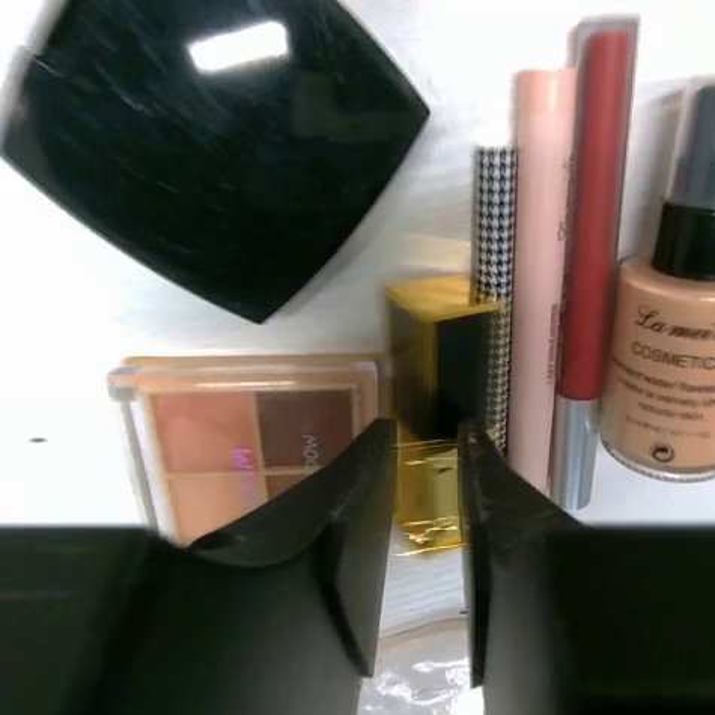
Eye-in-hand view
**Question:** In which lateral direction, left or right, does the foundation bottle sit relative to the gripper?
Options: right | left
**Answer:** right

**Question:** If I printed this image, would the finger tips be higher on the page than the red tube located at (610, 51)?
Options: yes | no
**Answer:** no

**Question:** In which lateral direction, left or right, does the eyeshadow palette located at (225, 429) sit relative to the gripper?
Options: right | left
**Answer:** left

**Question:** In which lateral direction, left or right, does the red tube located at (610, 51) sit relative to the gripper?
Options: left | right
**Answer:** right

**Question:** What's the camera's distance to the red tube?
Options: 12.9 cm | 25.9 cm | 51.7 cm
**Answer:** 12.9 cm

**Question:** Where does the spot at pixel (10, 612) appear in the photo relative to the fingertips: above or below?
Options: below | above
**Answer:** below

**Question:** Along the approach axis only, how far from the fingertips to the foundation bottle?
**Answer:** 1.5 cm

